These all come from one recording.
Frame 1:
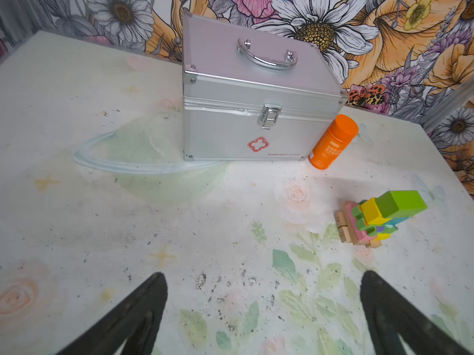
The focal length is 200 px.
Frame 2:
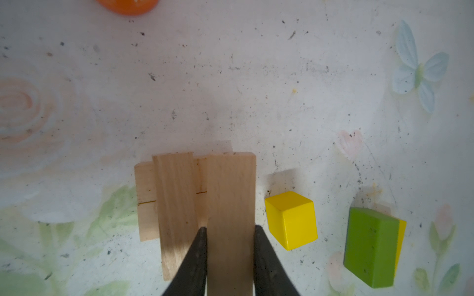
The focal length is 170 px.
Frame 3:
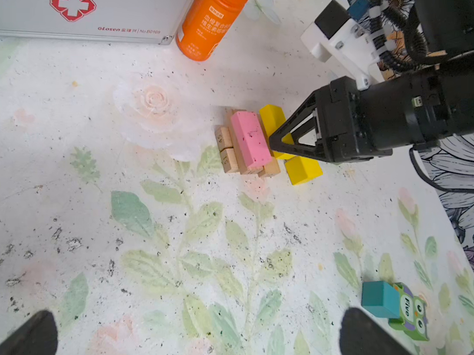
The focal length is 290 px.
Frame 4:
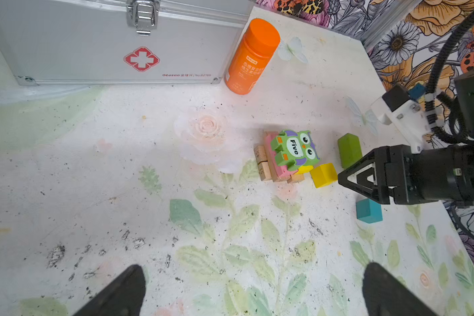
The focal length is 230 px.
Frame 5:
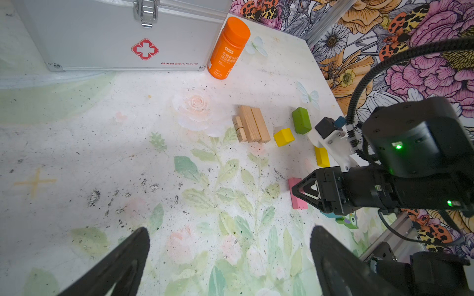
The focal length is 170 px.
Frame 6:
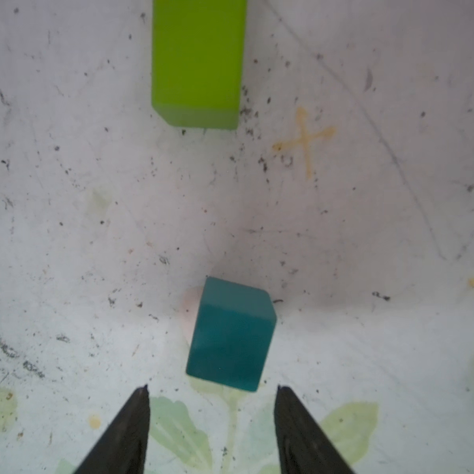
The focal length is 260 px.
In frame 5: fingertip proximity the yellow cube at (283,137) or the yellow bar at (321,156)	yellow cube
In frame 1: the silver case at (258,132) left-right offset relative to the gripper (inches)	left: 0.3
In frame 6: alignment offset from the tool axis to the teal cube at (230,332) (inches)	right: 0.3, up: 0.6
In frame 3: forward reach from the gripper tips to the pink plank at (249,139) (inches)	9.5
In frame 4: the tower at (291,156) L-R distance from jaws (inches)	right: 2.1
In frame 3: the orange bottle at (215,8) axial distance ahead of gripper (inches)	12.0
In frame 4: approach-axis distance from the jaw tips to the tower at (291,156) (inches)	8.4
